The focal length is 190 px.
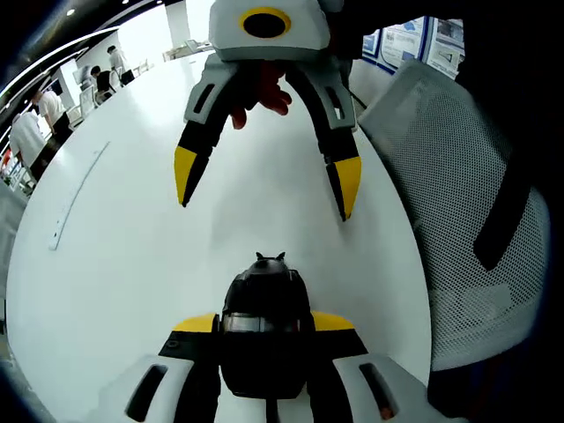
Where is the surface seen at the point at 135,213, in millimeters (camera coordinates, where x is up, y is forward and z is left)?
(13, 200, 181)

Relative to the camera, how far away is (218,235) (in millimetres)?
185

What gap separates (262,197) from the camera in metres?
0.209

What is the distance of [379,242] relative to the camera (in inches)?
7.14

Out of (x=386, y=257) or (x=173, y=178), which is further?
(x=173, y=178)

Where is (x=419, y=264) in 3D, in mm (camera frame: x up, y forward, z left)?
(-49, 166, -174)

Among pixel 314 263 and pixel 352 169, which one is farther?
pixel 314 263

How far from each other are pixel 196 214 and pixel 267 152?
0.419 feet

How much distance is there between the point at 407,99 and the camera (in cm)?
20.2

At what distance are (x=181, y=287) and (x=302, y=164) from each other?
0.205m

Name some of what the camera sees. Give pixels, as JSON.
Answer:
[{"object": "mesh chair", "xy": [457, 220]}]

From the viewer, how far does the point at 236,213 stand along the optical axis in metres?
0.199

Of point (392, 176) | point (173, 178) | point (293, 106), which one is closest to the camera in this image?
point (173, 178)

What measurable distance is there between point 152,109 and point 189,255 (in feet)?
1.549

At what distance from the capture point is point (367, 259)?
17.2 cm

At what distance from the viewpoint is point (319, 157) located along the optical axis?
244 millimetres

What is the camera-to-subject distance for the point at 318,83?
0.339 ft

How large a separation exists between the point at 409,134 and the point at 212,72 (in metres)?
0.292
